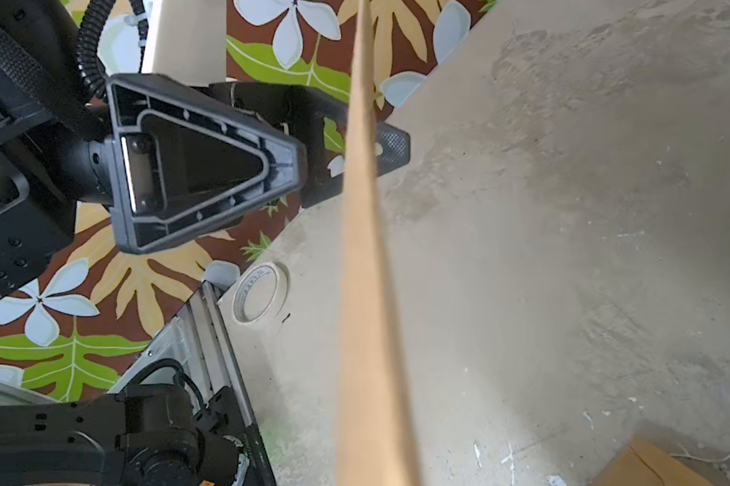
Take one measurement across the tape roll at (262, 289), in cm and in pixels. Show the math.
Actual size ≈ 8.7 cm
Edge pixels: (260, 264), (260, 324)
Size in the image = 324 − 264 = 60 px
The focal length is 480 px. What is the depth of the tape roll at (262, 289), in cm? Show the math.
Distance from the camera = focal length × actual size / size in the image = 480 × 8.7 / 60 = 69.6 cm
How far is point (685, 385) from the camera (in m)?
0.339
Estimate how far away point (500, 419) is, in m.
0.403
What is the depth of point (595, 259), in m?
0.418
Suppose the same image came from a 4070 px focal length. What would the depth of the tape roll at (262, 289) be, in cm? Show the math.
Distance from the camera = focal length × actual size / size in the image = 4070 × 8.7 / 60 = 590.1 cm
